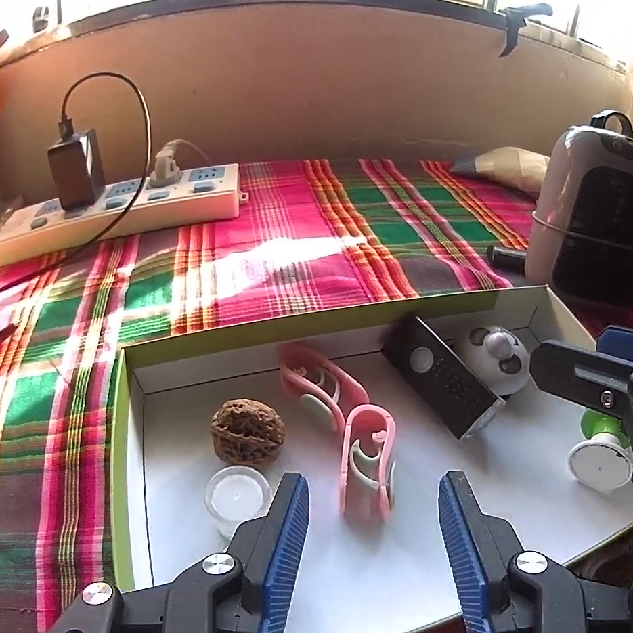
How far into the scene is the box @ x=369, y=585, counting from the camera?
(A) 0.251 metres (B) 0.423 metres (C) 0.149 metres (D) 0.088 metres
(C)
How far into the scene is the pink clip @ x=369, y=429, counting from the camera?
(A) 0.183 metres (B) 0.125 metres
(A)
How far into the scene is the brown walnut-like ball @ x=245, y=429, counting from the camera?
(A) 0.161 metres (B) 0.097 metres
(A)
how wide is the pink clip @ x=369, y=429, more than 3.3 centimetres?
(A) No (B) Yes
(A)
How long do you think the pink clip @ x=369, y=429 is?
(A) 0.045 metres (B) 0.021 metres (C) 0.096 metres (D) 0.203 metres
(A)
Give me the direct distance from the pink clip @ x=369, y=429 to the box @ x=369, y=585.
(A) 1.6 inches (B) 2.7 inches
(B)
